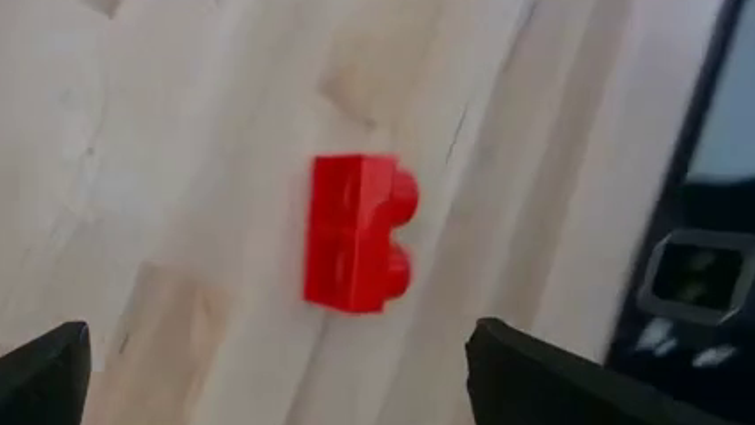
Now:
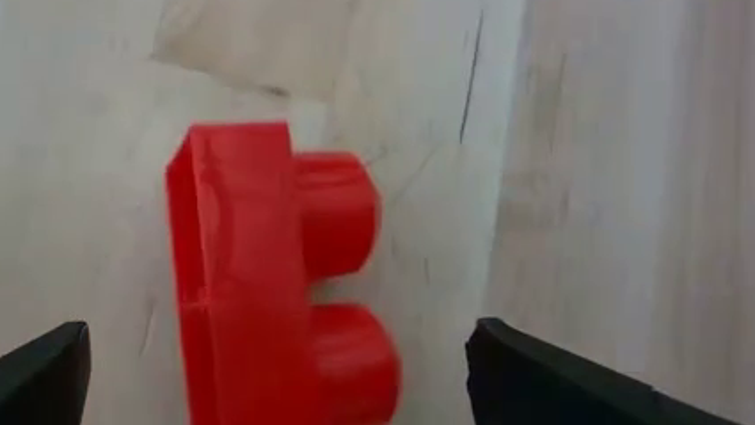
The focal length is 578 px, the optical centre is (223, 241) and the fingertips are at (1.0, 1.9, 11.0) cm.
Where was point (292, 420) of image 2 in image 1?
[375, 287]
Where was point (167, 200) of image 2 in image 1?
[312, 174]
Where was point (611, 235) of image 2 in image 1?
[492, 229]
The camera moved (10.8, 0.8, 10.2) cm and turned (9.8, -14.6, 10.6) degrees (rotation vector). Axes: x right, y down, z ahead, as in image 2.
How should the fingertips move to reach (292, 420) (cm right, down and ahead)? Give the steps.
In image 1: (375, 287)
Lens distortion: small
Corrected for the turn = (375, 287) rotated by (-9.8, 14.6, -10.6) degrees = (571, 352)
Parallax in x = 571 - 292 = 279 px
Pixels from centre = 571 - 223 = 348 px
Depth = (focal length * move right - pixels from centre * move ahead) / parallax = (578 * 10.8 - 348 * 10.2) / 279 = (6242.4 - 3549.6) / 279 = 2692.8 / 279 = 9.7 cm
Right of the camera = (x - centre x) * depth / focal length = (292 - 223) * 9.7 / 578 = 1.2 cm
Down from the camera = (y - centre y) * depth / focal length = (420 - 241) * 9.7 / 578 = 3.0 cm
Offset = (right, down, depth) - fingertips = (1.2, 3.0, 9.7) - (1.0, 1.9, 11.0) = (0.2, 1.1, -1.3) cm
Would closing now pinch that exact spot? yes
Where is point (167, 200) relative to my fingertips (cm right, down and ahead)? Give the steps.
In image 1: (312, 174)
Lens distortion: small
Corrected for the turn = (312, 174) rotated by (-9.8, 14.6, -10.6) degrees = (465, 241)
Parallax in x = 465 - 167 = 298 px
Pixels from centre = 465 - 223 = 242 px
Depth = (focal length * move right - pixels from centre * move ahead) / parallax = (578 * 10.8 - 242 * 10.2) / 298 = (6242.4 - 2468.4) / 298 = 3774 / 298 = 12.7 cm
Right of the camera = (x - centre x) * depth / focal length = (167 - 223) * 12.7 / 578 = -1.2 cm
Down from the camera = (y - centre y) * depth / focal length = (200 - 241) * 12.7 / 578 = -0.9 cm
Offset = (right, down, depth) - fingertips = (-1.2, -0.9, 12.7) - (1.0, 1.9, 11.0) = (-2.2, -2.8, 1.7) cm
Would closing now pinch that exact spot? no
